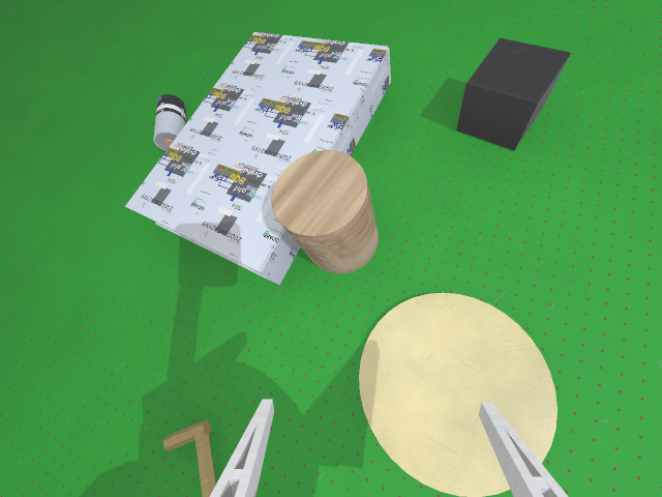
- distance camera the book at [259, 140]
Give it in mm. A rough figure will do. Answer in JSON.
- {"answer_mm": 227}
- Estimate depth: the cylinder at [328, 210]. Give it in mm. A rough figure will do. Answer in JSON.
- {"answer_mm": 150}
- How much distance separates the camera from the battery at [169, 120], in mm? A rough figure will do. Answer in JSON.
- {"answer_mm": 275}
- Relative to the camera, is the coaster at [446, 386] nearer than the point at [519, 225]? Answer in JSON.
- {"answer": true}
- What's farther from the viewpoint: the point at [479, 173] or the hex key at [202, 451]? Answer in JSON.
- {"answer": "point at [479, 173]"}
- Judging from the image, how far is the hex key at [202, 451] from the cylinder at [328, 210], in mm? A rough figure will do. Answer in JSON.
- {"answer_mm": 161}
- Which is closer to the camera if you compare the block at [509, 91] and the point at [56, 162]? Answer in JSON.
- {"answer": "block at [509, 91]"}
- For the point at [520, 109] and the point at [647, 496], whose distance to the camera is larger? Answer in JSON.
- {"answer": "point at [520, 109]"}
